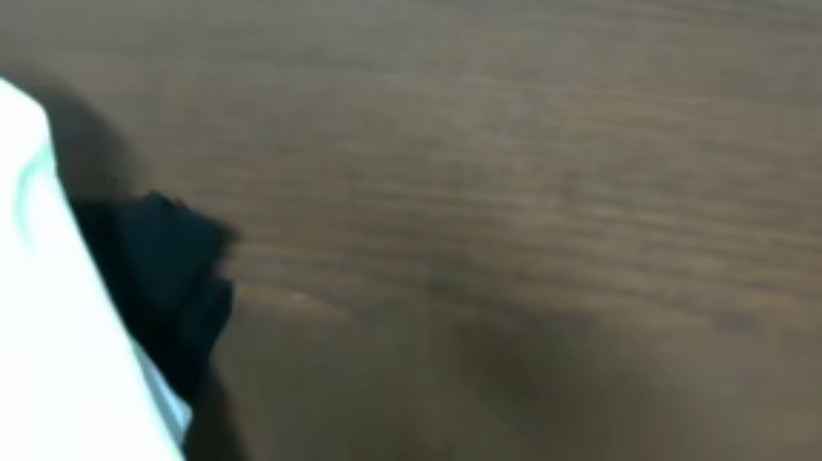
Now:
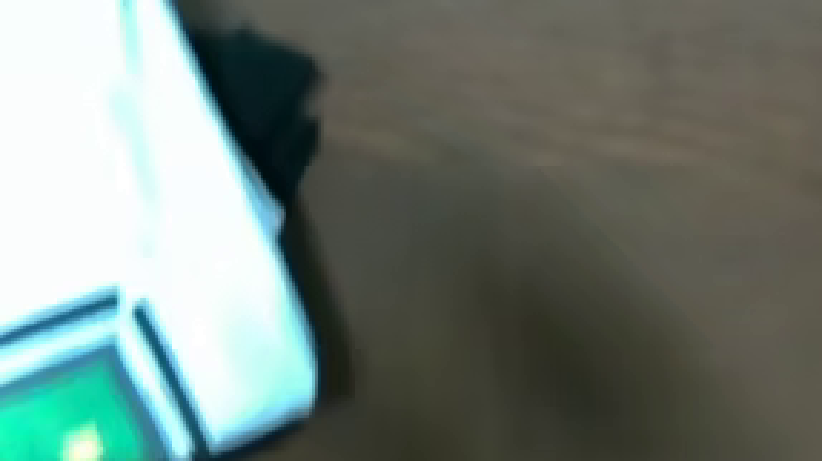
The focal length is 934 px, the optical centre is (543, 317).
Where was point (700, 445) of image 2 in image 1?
out of view
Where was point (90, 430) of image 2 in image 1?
out of view
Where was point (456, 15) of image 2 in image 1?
[368, 162]
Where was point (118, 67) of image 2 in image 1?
[12, 273]
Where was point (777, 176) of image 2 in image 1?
[694, 315]
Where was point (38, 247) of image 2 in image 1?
out of view
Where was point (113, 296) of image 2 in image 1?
out of view
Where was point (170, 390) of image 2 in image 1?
out of view
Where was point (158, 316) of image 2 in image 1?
out of view
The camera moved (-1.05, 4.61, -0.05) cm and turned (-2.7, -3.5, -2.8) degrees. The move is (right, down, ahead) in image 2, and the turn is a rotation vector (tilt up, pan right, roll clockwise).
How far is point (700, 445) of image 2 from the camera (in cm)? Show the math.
In image 1: out of view, so can't triangulate
Depth ≈ 35.4 cm
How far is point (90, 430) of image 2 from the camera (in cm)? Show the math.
In image 1: out of view, so can't triangulate
Depth ≈ 26.4 cm
